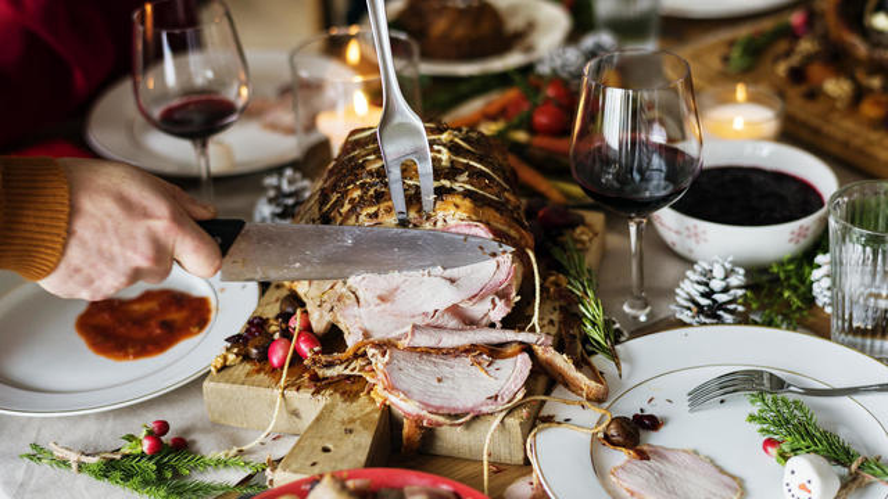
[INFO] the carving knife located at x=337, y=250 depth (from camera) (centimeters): 87.6
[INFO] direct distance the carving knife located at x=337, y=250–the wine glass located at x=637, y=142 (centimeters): 22.9
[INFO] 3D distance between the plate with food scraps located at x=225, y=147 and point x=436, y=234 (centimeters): 41.0
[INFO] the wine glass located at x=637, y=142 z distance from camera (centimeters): 88.1
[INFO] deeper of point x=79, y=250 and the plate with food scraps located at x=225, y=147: plate with food scraps located at x=225, y=147
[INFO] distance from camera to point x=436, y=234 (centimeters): 87.5
